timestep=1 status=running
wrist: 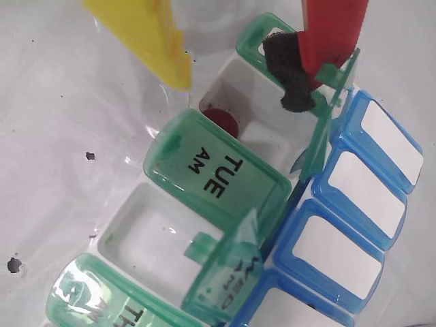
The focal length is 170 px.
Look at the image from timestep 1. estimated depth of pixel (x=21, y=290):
10.3 centimetres
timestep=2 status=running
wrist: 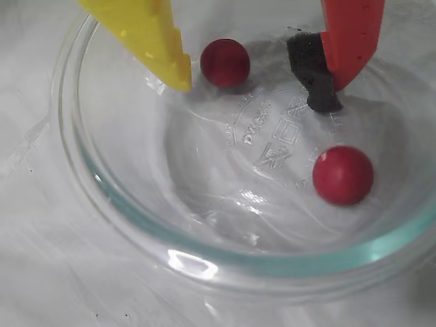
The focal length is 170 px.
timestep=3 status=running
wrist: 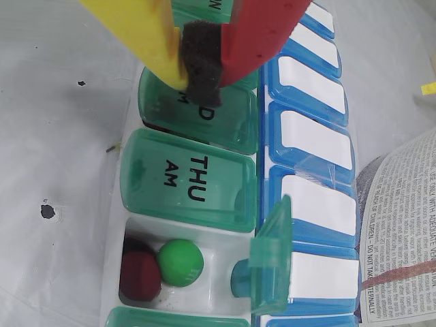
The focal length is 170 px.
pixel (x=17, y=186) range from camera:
11.3 centimetres
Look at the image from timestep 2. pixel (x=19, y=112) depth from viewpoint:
11.5 centimetres
